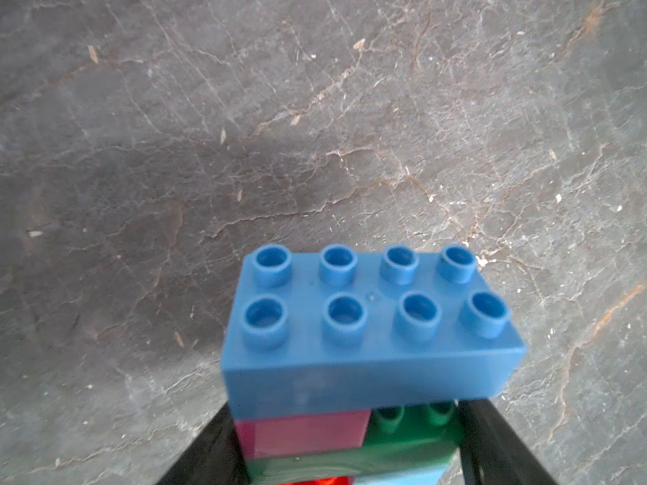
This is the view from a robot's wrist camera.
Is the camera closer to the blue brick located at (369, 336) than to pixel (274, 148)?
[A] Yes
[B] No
A
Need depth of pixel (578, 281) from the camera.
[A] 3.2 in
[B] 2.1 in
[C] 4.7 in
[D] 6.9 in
D
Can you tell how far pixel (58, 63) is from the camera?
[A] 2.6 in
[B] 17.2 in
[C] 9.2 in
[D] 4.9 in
D
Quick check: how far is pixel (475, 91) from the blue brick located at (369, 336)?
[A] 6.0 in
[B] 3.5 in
A
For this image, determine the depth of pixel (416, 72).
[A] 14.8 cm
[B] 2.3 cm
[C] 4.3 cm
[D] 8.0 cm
A
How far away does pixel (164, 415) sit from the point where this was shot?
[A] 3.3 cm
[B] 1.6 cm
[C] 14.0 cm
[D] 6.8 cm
C
